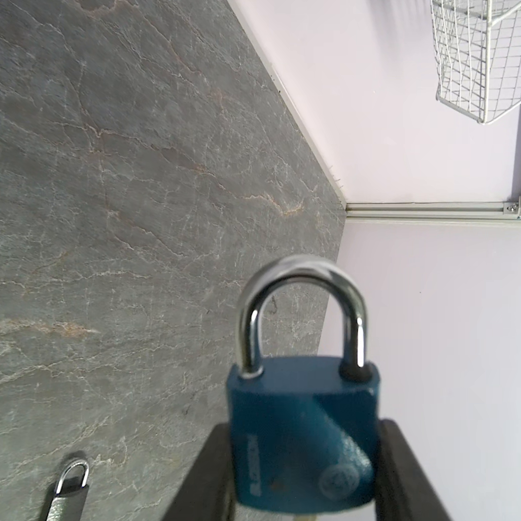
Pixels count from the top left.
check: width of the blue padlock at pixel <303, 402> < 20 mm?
No.

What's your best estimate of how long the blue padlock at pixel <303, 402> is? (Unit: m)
0.060 m.

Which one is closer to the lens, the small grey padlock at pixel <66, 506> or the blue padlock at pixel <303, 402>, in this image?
The blue padlock.

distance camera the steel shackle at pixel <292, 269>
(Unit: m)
0.077 m.

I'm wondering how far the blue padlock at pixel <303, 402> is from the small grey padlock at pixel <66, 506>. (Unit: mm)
334 mm.

